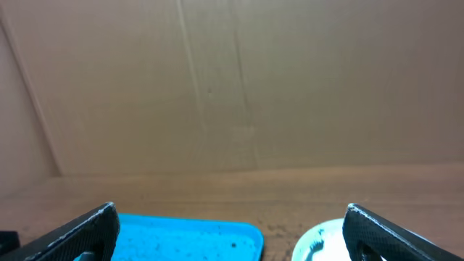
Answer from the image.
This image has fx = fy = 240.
* **required lateral move for the plate at pixel (319, 243):** Right.
* **wrist cam up-down from the gripper axis to the plate at pixel (319, 243):** Down 22.6 centimetres.
* **remaining stroke from fingertips to the plate at pixel (319, 243):** 17.4 centimetres.
